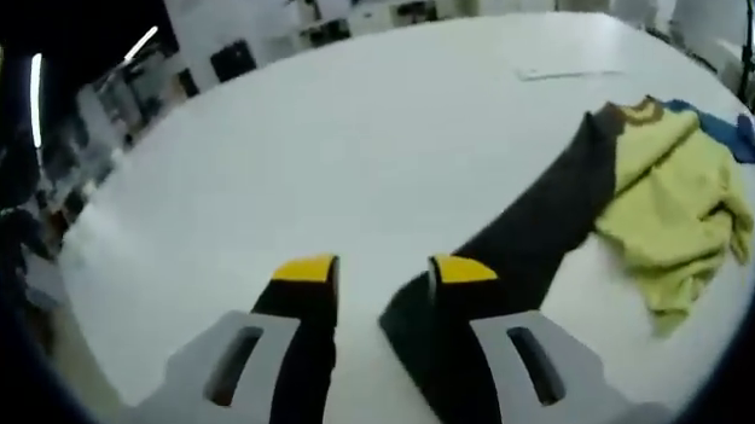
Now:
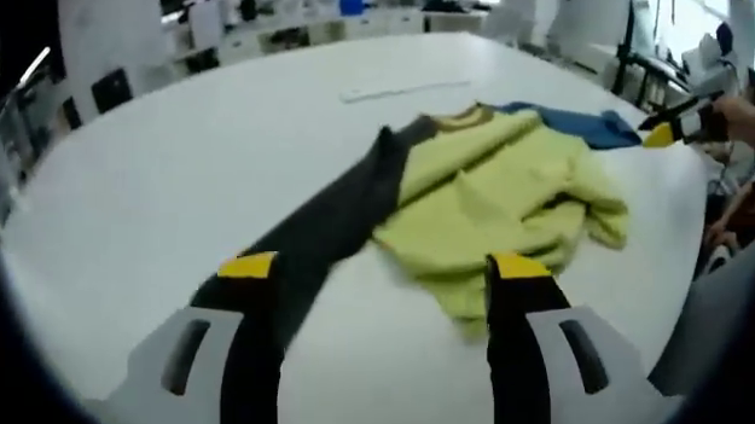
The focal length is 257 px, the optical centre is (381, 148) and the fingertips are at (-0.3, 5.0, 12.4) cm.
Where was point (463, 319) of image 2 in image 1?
[656, 312]
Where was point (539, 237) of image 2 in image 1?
[711, 241]
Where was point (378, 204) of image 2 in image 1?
[598, 193]
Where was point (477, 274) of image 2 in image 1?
[671, 270]
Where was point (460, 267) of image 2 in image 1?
[664, 262]
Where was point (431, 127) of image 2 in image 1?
[619, 117]
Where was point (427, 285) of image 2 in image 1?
[636, 277]
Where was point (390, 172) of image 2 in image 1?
[602, 160]
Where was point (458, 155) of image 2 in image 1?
[651, 151]
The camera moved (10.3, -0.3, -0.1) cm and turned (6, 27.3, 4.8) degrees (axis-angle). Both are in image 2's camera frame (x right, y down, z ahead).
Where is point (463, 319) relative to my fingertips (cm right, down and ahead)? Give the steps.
In image 1: (656, 312)
Lens distortion: too large to triangulate
Depth ≈ 14.4 cm
Right of the camera ≈ 5.8 cm
Down from the camera ≈ 12.0 cm
Offset = (right, down, depth) − fingertips = (5.8, 12.0, 14.4) − (-0.3, 5.0, 12.4) = (6.1, 7.0, 2.0) cm
Between the fingers? no
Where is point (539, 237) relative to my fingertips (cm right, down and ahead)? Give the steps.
In image 1: (711, 241)
Lens distortion: too large to triangulate
Depth ≈ 16.7 cm
Right of the camera ≈ 12.5 cm
Down from the camera ≈ 7.1 cm
Offset = (right, down, depth) − fingertips = (12.5, 7.1, 16.7) − (-0.3, 5.0, 12.4) = (12.8, 2.1, 4.3) cm
Between the fingers? no
